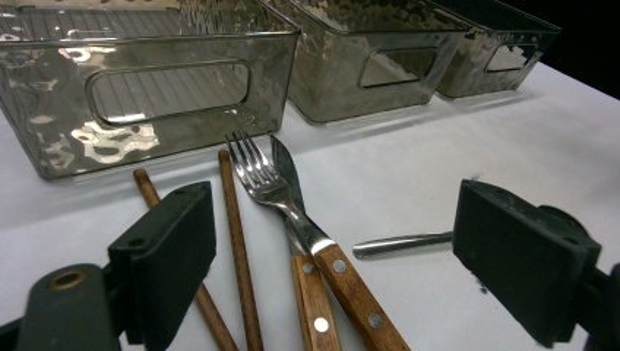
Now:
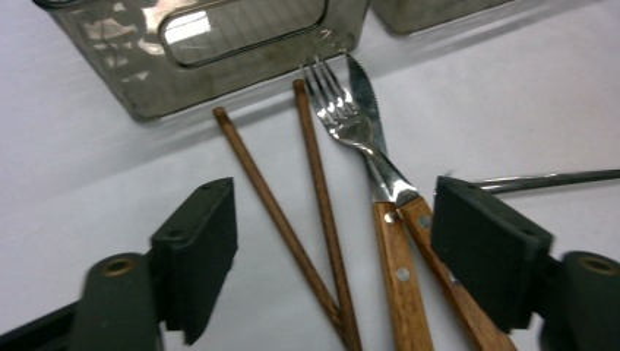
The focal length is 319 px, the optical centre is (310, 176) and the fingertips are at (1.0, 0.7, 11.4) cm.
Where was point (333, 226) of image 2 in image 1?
[249, 281]
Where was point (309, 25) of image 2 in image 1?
[232, 103]
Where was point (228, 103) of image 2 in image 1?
[152, 168]
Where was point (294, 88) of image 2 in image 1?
[219, 158]
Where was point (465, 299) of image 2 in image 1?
[386, 344]
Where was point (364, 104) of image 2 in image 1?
[285, 173]
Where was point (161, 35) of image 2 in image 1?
[88, 90]
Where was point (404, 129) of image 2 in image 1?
[322, 194]
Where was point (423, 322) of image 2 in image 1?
out of view
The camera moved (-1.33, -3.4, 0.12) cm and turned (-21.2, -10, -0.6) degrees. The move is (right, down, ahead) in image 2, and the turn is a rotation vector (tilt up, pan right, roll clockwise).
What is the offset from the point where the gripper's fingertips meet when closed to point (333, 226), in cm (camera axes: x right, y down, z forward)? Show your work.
In image 1: (249, 281)
Lens distortion: small
Corrected for the turn = (249, 281) rotated by (21.2, 10, 0.6) degrees = (307, 158)
Parallax in y = 158 - 226 = -68 px
Pixels from centre = 158 - 176 = -18 px
Depth = (focal length * move down - pixels from centre * move ahead) / parallax = (319 * (-3.4) - (-18) * 0.12) / (-68) = (-1084.6 - (-2.16)) / (-68) = -1082.44 / (-68) = 15.9 cm
Right of the camera = (x - centre x) * depth / focal length = (333 - 310) * 15.9 / 319 = 1.1 cm
Down from the camera = (y - centre y) * depth / focal length = (226 - 176) * 15.9 / 319 = 2.5 cm
Offset = (right, down, depth) - fingertips = (1.1, 2.5, 15.9) - (1.0, 0.7, 11.4) = (0.1, 1.8, 4.5) cm
Between the fingers? no
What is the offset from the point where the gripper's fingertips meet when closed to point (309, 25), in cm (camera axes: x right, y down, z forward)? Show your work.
In image 1: (232, 103)
Lens distortion: small
Corrected for the turn = (232, 103) rotated by (21.2, 10, 0.6) degrees = (283, -36)
Parallax in y = -36 - 25 = -61 px
Pixels from centre = -36 - 176 = -212 px
Depth = (focal length * move down - pixels from centre * move ahead) / parallax = (319 * (-3.4) - (-212) * 0.12) / (-61) = (-1084.6 - (-25.44)) / (-61) = -1059.16 / (-61) = 17.4 cm
Right of the camera = (x - centre x) * depth / focal length = (309 - 310) * 17.4 / 319 = -0.1 cm
Down from the camera = (y - centre y) * depth / focal length = (25 - 176) * 17.4 / 319 = -8.2 cm
Offset = (right, down, depth) - fingertips = (-0.1, -8.2, 17.4) - (1.0, 0.7, 11.4) = (-1.1, -8.9, 6.0) cm
Between the fingers? no
